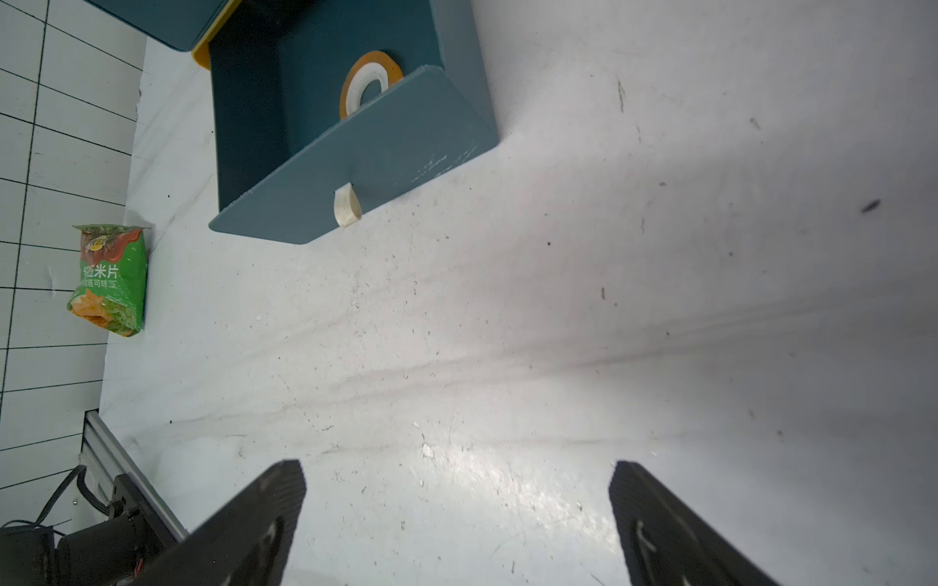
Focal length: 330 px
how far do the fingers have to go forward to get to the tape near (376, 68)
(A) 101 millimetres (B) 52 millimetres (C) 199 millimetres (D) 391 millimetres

(C) 199 millimetres

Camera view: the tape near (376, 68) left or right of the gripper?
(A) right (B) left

(B) left

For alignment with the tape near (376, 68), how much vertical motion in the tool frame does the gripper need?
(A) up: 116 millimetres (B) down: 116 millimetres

(A) up: 116 millimetres

